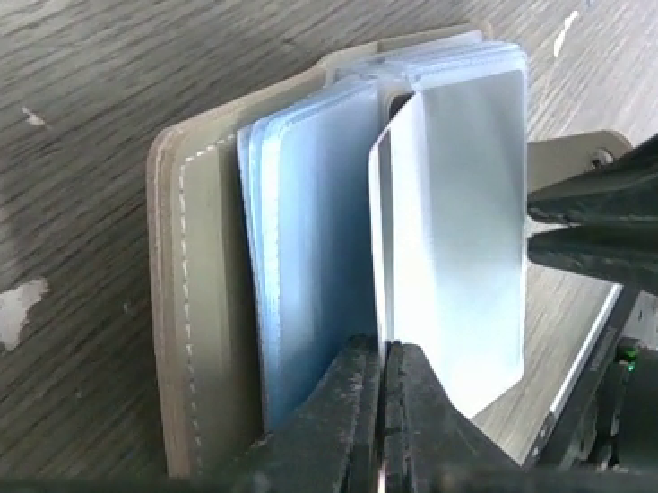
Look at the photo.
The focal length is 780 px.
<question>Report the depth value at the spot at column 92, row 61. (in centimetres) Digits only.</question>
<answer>11.9</answer>
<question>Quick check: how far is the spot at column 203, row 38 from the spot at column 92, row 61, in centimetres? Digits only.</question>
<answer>2.4</answer>
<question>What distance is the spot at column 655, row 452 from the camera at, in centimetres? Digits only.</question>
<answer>34.7</answer>
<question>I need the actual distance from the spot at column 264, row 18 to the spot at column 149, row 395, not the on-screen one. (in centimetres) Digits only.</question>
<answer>7.2</answer>
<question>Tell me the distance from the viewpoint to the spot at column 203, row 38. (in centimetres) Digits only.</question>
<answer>13.6</answer>
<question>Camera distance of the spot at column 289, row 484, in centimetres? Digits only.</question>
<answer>7.9</answer>
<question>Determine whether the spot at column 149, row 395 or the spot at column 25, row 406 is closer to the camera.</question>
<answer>spot at column 25, row 406</answer>
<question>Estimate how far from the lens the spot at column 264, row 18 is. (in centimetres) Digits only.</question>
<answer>14.8</answer>
